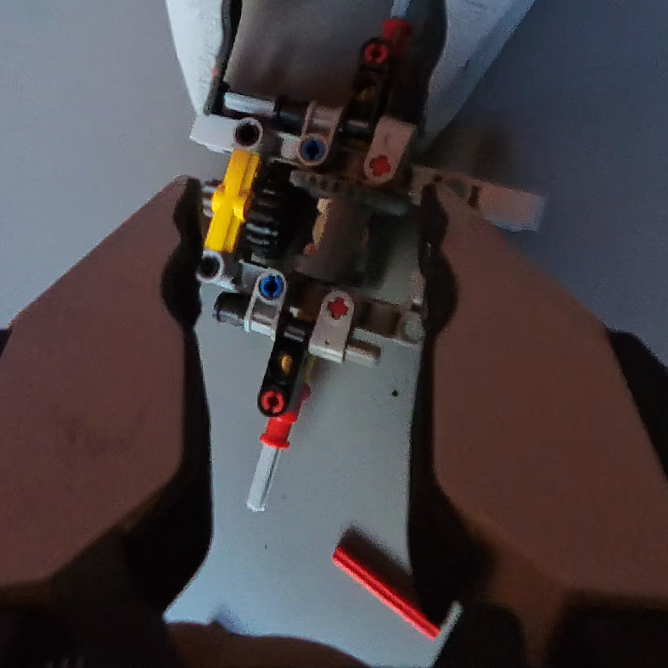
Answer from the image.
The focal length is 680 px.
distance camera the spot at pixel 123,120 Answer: 175 mm
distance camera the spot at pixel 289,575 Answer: 183 mm
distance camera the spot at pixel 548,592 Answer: 67 mm
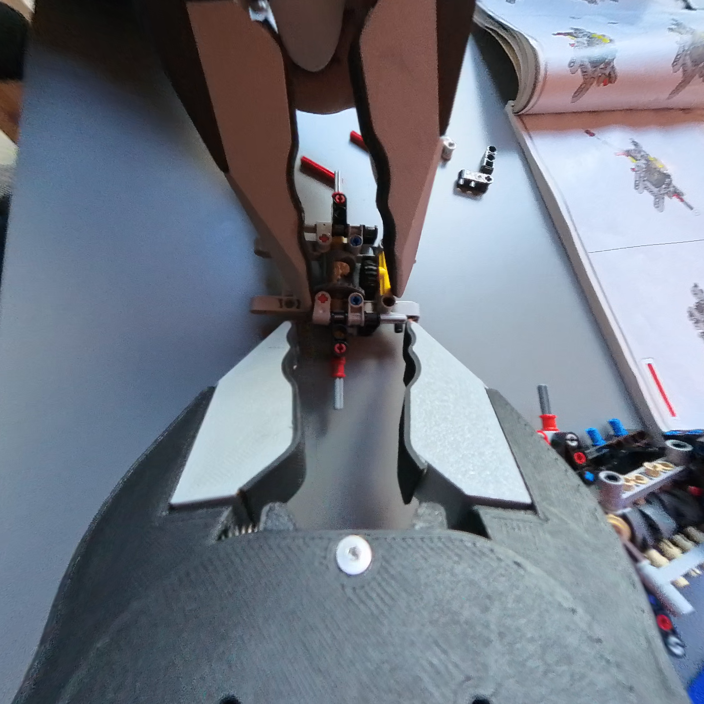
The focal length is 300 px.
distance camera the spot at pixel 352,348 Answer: 163 mm
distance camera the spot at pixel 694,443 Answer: 130 mm
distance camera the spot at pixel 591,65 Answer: 203 mm
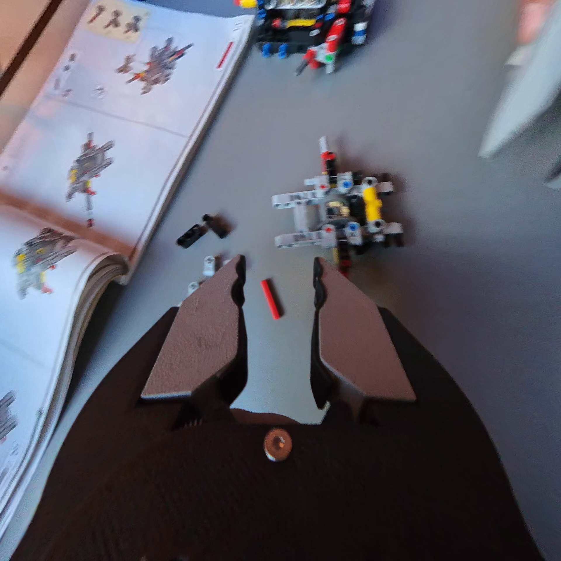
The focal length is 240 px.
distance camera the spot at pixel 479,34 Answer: 196 mm
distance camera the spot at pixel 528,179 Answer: 170 mm
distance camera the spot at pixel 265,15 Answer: 198 mm
